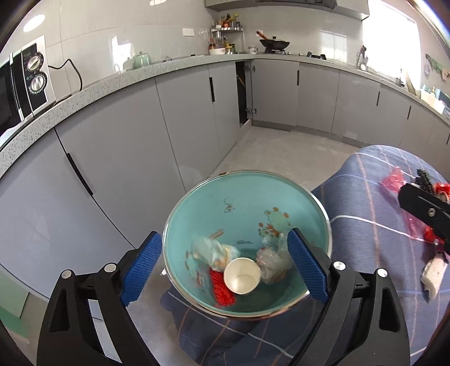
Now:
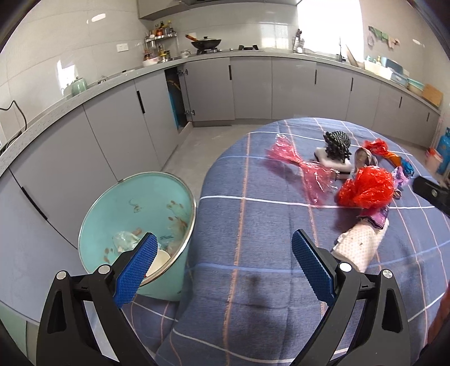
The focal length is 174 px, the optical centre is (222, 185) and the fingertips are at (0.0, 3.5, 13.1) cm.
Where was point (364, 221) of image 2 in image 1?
[439, 255]
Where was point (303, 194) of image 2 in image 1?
[406, 225]
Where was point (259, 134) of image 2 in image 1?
[365, 156]
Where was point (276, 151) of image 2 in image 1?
[390, 180]
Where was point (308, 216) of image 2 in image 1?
[410, 246]
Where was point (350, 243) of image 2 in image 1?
[433, 271]
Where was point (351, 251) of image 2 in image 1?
[433, 278]
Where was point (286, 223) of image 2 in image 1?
[400, 250]
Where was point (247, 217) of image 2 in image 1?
[380, 242]
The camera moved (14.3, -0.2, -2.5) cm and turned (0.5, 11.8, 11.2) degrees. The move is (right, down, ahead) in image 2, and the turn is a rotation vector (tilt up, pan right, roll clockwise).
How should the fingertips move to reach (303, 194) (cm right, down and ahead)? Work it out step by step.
Match in image 1: (406, 225)
Lens distortion: too large to triangulate
Depth ~ 22.5 cm
Right of the camera ~ 11.4 cm
Down from the camera ~ 1.2 cm
Offset = (right, down, depth) - fingertips = (11.4, 1.2, 22.5) - (0.0, 3.5, 13.1) = (11.4, -2.3, 9.4) cm
Would the fingertips close on that exact spot? no
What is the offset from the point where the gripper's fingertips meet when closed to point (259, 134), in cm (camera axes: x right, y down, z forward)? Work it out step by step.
Match in image 1: (365, 156)
Lens distortion: too large to triangulate
Depth ~ 34.7 cm
Right of the camera ~ 7.6 cm
Down from the camera ~ -10.6 cm
Offset = (right, down, depth) - fingertips = (7.6, -10.6, 34.7) - (0.0, 3.5, 13.1) = (7.6, -14.1, 21.6) cm
Would the fingertips close on that exact spot? no
